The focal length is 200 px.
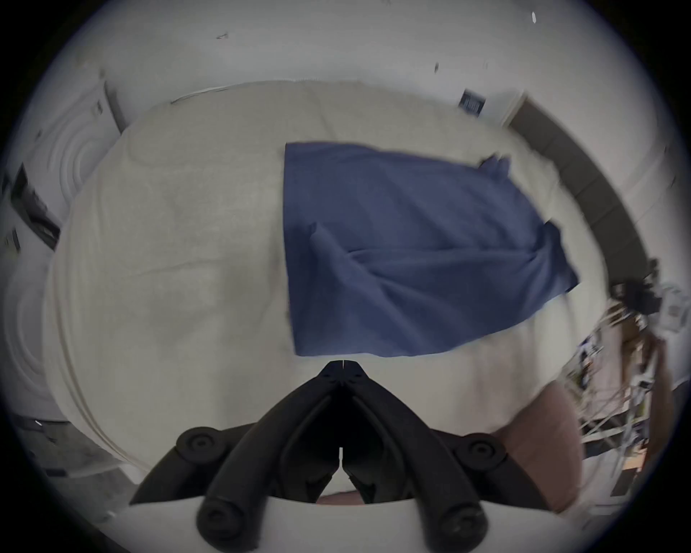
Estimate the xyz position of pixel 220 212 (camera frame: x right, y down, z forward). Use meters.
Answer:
(-0.170, -0.088, 0.235)

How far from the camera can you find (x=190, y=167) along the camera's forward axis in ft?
0.856

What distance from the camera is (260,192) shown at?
0.255 metres

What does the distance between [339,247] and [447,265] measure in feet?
0.459

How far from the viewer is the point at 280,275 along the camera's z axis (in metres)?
0.216

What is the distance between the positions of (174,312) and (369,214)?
27.4cm

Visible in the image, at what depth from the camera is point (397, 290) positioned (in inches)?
8.62

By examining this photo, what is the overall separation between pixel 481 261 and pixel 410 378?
19.0cm

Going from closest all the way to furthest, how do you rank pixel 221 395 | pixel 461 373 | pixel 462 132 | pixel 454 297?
pixel 221 395 → pixel 461 373 → pixel 454 297 → pixel 462 132

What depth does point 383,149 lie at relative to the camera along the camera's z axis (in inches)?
13.30

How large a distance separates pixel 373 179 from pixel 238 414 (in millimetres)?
346

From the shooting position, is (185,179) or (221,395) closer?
(221,395)

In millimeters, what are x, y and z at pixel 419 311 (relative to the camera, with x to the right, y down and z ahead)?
(82, 38, 216)

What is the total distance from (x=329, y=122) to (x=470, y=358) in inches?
19.49

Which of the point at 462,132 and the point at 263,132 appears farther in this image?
the point at 462,132

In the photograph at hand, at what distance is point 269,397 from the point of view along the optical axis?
16.7 cm

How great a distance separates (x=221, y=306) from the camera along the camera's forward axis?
0.630ft

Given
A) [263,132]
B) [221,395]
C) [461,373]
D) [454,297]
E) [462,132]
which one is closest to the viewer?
[221,395]

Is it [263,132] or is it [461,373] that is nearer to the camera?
[461,373]

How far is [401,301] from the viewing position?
0.712 ft

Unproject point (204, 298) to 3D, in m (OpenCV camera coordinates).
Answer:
(-0.158, 0.023, 0.192)

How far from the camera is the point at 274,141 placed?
307mm

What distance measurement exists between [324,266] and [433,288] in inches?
5.15
